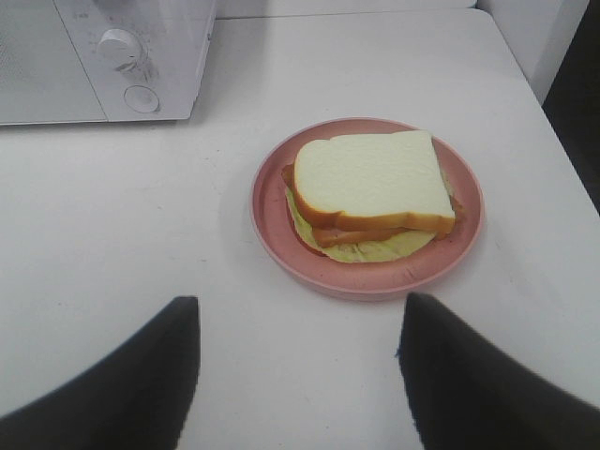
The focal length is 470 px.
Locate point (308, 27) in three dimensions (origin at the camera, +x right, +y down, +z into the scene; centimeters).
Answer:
(1.3, -25.8, 67.5)

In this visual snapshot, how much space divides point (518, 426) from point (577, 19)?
1.903 ft

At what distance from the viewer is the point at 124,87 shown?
1.608 feet

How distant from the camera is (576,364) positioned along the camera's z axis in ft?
1.168

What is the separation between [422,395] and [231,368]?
0.279 metres

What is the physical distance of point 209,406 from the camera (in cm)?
34.3

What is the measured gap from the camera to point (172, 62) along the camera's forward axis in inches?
18.40

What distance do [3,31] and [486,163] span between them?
0.489m

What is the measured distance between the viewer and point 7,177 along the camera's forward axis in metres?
0.499

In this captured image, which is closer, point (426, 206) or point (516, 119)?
point (426, 206)

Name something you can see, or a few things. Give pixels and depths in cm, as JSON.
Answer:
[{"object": "round pink plate", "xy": [459, 247], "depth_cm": 40.5}, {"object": "sandwich", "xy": [367, 191], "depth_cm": 39.9}]

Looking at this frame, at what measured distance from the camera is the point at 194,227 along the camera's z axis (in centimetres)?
44.9

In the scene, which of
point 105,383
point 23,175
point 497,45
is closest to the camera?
point 105,383

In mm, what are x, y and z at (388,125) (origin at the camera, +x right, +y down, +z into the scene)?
(92, -85, 486)

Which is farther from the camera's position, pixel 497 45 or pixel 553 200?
pixel 497 45

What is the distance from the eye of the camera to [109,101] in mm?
504

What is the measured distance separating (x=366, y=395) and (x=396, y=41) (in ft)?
1.573

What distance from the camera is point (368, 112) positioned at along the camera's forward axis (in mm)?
552
